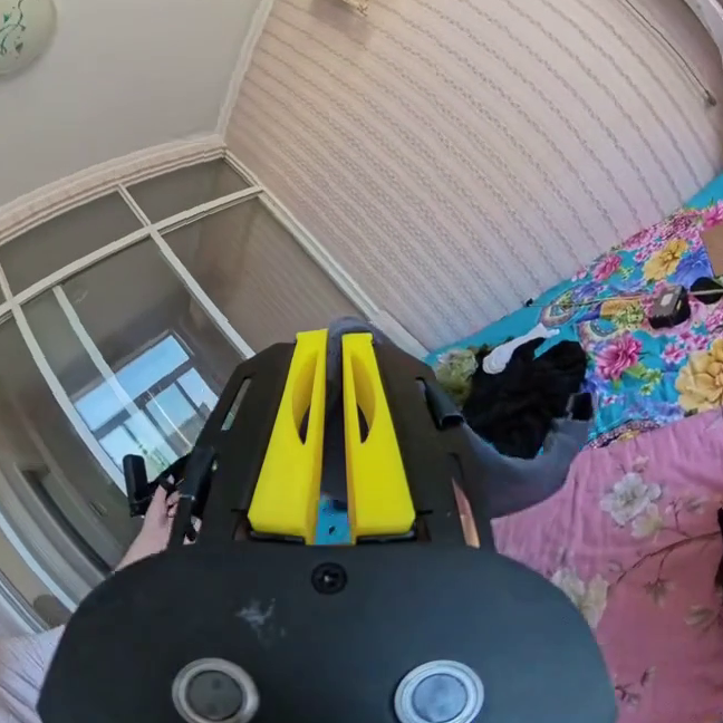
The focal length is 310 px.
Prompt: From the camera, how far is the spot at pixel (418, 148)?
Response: 1.494 meters

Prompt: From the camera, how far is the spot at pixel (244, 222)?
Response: 2.141 meters

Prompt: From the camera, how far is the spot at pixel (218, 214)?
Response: 2.018 meters

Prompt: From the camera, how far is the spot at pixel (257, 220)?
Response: 2.212 meters

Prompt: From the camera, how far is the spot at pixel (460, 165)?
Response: 1.449 meters

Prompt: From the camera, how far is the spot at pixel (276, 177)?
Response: 2.101 meters

